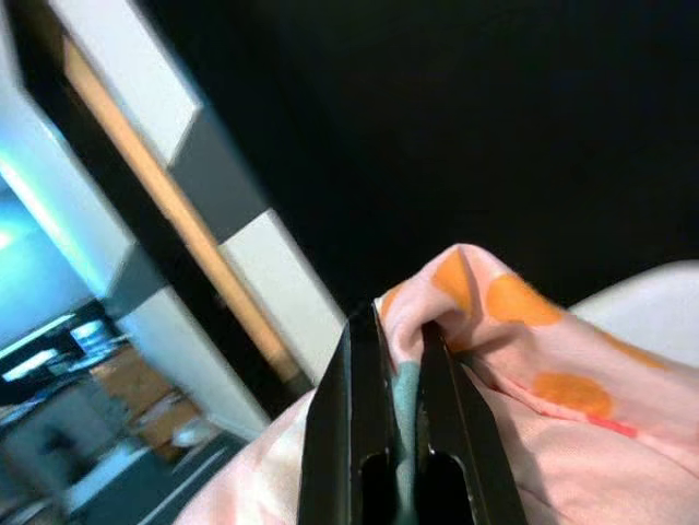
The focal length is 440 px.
Prompt: Of the point at [342, 165] and the point at [398, 419], is the latter farther from the camera?
(A) No
(B) Yes
Response: (A) No

Prompt: Find the real distance, not the image one, between the point at [625, 453] and the point at [398, 419].
(A) 44 mm
(B) 85 mm
Response: (A) 44 mm

Prompt: Which one's further back, the point at [495, 399] or the point at [512, 508]?
(A) the point at [495, 399]
(B) the point at [512, 508]
Response: (A) the point at [495, 399]

Prompt: Please report the distance between the lens and the point at [473, 438].
(A) 141 mm
(B) 34 mm
(C) 69 mm
(D) 289 mm
Response: (C) 69 mm

Prompt: I'd like the distance from the camera to the point at [625, 453].
(A) 81 mm
(B) 300 mm
(C) 156 mm
Response: (A) 81 mm

Prompt: How far would I have to move to get from the point at [512, 508] to the point at [342, 165] in a straight line?
(A) 431 mm
(B) 757 mm
Response: (B) 757 mm

Prompt: How far away does the point at [390, 358] sit from the point where this was shot?
(A) 337 mm
(B) 84 mm
(C) 168 mm
(D) 678 mm
Response: (B) 84 mm

